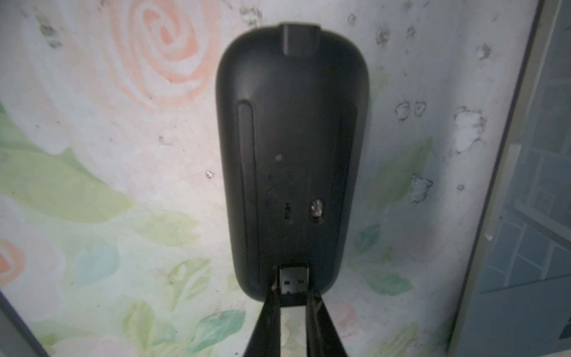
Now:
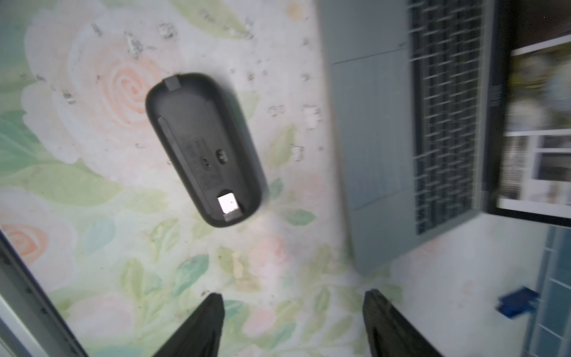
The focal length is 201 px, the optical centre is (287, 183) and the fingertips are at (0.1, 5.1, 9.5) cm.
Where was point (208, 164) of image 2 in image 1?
[290, 212]
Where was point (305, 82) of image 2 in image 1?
[481, 62]
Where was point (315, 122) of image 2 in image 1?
[469, 141]
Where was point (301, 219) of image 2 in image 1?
[390, 287]
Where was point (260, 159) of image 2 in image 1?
[356, 192]
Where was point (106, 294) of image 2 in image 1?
[103, 336]
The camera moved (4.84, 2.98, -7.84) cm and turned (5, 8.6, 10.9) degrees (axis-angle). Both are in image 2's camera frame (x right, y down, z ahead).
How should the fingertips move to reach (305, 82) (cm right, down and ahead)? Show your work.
In image 1: (481, 62)
Lens distortion: small
Corrected for the turn = (481, 62) rotated by (-5, -8.6, -10.9) degrees = (403, 70)
Disparity in x = 403 − 305 = 98 px
Pixels from centre = 403 − 287 = 116 px
Depth = (focal length × move right − pixels from centre × move ahead) ÷ disparity = (201 × 4.84 − 116 × (-7.84)) ÷ 98 = (972.84 − (-909.44)) ÷ 98 = 1882.28 ÷ 98 = 19.2 cm
Right of the camera ≈ 1.7 cm
Down from the camera ≈ -9.0 cm
Offset = (right, down, depth) − fingertips = (1.7, -9.0, 19.2) − (0.1, 5.1, 9.5) = (1.6, -14.1, 9.7) cm
Is that point where the fingertips would close? no
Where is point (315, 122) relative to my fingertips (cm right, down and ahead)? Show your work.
In image 1: (469, 141)
Lens distortion: small
Corrected for the turn = (469, 141) rotated by (-5, -8.6, -10.9) degrees = (410, 136)
Disparity in x = 410 − 315 = 95 px
Pixels from centre = 410 − 287 = 123 px
Depth = (focal length × move right − pixels from centre × move ahead) ÷ disparity = (201 × 4.84 − 123 × (-7.84)) ÷ 95 = (972.84 − (-964.32)) ÷ 95 = 1937.16 ÷ 95 = 20.4 cm
Right of the camera ≈ 2.8 cm
Down from the camera ≈ -5.8 cm
Offset = (right, down, depth) − fingertips = (2.8, -5.8, 20.4) − (0.1, 5.1, 9.5) = (2.7, -10.9, 10.9) cm
Is that point where the fingertips would close? no
